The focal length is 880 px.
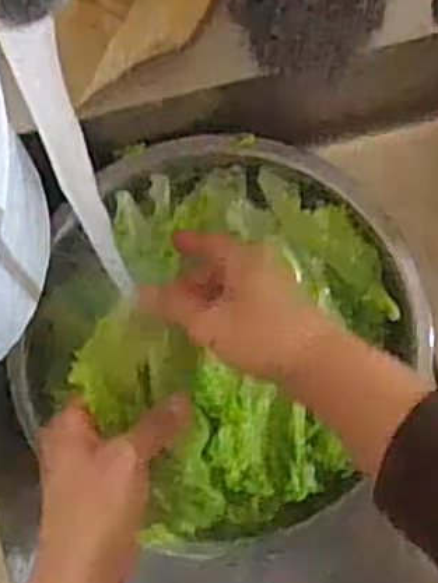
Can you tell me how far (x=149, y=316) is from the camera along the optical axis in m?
0.505

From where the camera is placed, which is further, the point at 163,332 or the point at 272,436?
the point at 272,436

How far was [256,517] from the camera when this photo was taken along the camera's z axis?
1.924 feet

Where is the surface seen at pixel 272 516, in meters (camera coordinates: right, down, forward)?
(0.036, 0.153, 0.590)

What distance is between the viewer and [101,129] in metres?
0.587

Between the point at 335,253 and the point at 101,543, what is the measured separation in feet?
0.896

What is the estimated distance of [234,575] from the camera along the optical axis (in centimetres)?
69.1

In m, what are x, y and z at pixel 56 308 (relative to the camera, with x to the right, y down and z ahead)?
(-0.109, 0.012, 0.599)

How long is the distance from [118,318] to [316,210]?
0.182 meters

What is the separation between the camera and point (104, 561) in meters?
0.433

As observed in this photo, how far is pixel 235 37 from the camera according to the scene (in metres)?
0.508

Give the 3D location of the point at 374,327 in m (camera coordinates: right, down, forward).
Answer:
(0.109, 0.026, 0.612)

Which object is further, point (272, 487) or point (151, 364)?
point (272, 487)

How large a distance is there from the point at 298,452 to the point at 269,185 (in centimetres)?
18.5

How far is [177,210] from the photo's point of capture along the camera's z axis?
616mm

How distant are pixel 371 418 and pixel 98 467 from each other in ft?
0.466

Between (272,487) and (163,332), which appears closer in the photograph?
(163,332)

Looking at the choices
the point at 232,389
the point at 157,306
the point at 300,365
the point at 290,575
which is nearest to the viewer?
the point at 300,365

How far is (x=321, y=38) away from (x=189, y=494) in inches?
10.82

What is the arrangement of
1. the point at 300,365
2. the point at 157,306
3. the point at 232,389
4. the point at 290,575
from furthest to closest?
1. the point at 290,575
2. the point at 232,389
3. the point at 157,306
4. the point at 300,365

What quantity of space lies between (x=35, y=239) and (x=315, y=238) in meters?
0.221

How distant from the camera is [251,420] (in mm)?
581

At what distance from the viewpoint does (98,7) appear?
1.605 ft
